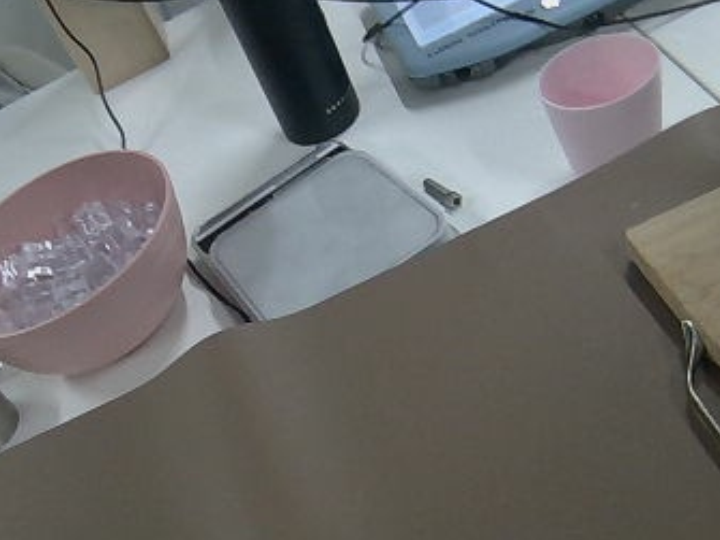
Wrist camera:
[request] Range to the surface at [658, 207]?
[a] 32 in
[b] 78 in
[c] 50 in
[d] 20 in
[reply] [d]
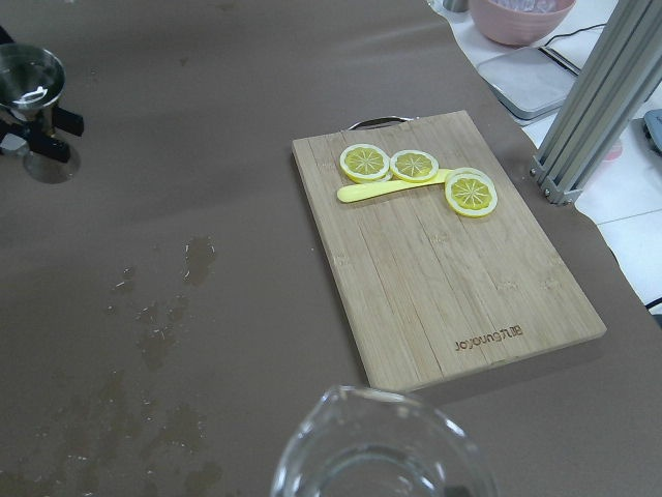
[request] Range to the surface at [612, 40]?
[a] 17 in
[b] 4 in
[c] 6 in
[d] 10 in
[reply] [a]
